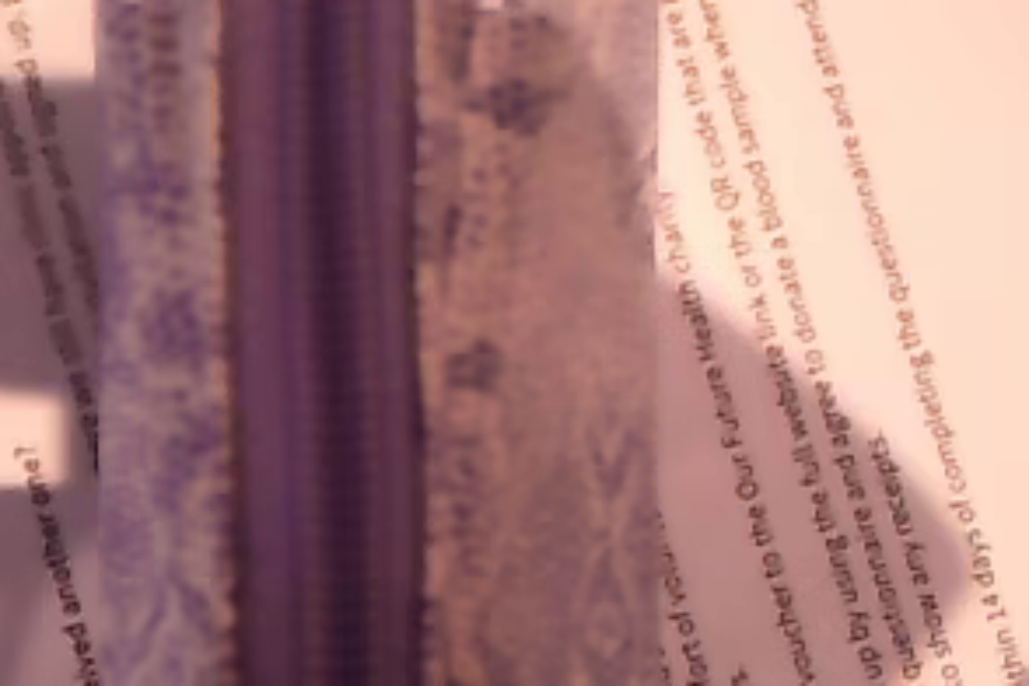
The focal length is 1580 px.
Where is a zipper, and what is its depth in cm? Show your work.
Pixel: (316, 22)
Endpoints: (237, 409), (419, 409)
Size in the image = 419 − 237 = 182 px
Real size ≈ 1.2 cm
Distance = focal length × real size / size in the image = 1580 × 1.2 / 182 = 10.4 cm
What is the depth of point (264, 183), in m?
0.106
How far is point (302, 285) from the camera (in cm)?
10.5
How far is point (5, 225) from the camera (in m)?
0.195
